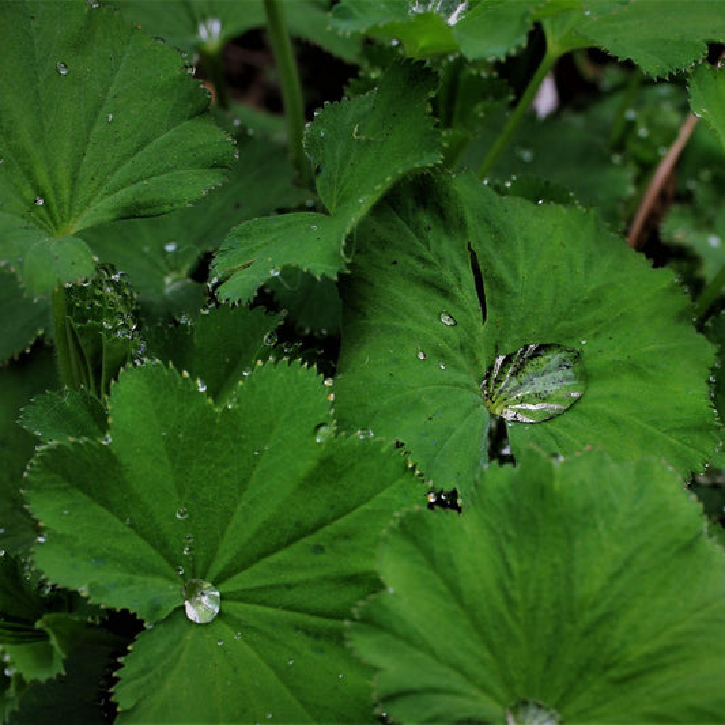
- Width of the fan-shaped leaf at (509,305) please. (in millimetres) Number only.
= 74
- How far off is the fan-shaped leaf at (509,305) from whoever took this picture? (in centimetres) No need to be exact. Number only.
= 24
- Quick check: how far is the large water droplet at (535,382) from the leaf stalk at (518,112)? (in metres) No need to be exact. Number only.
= 0.07
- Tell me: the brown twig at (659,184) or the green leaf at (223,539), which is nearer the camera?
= green leaf
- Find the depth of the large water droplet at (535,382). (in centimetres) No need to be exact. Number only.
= 24
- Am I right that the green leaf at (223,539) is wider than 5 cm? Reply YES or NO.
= YES.
